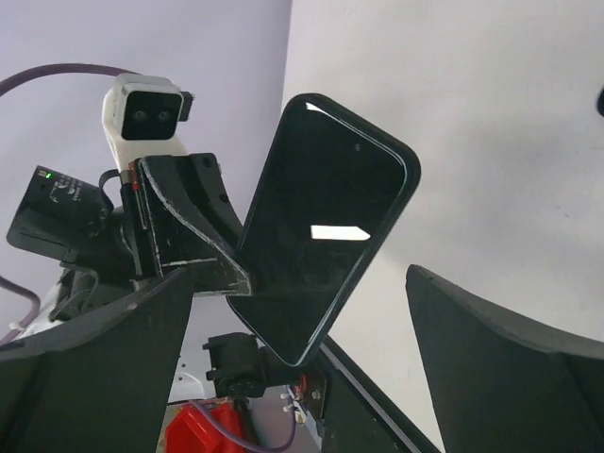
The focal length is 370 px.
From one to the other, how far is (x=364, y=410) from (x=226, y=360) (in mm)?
202

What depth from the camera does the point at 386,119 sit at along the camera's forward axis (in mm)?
415

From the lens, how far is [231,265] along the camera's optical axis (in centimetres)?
22.6

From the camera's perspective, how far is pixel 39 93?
634mm

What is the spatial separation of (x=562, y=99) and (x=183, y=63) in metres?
0.69

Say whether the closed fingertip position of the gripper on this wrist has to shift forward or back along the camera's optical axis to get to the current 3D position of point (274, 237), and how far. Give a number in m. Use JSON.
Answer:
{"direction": "forward", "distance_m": 0.059}

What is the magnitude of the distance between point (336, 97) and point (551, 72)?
314 mm

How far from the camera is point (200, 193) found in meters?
0.26

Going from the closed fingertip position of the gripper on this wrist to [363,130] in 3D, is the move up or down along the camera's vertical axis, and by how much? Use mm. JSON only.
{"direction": "up", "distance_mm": 62}

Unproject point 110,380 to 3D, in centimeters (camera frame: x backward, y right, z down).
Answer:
(-8.5, -4.6, 3.6)

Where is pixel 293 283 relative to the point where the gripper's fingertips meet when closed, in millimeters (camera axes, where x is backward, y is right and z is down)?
(-55, -4, 12)

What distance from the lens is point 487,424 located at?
0.08 metres

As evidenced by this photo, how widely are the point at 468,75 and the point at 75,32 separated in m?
0.68

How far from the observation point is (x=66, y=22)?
2.064ft

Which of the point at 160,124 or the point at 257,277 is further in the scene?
the point at 160,124

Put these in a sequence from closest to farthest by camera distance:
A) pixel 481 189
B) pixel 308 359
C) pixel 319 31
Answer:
1. pixel 308 359
2. pixel 481 189
3. pixel 319 31

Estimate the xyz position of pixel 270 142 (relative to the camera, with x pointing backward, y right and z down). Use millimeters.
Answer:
(-835, -77, -204)

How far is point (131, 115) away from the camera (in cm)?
24.9

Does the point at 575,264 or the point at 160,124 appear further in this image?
the point at 160,124

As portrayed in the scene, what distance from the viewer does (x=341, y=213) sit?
0.17 metres

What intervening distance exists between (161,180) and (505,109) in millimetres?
260

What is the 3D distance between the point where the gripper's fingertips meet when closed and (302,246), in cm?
4.8

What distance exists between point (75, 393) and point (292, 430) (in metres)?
0.61

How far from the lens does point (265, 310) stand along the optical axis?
222mm

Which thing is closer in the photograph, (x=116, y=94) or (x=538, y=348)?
(x=538, y=348)

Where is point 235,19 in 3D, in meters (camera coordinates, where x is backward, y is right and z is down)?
(-0.748, -0.142, -0.439)

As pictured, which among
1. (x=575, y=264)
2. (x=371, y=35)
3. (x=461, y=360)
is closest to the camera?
(x=461, y=360)
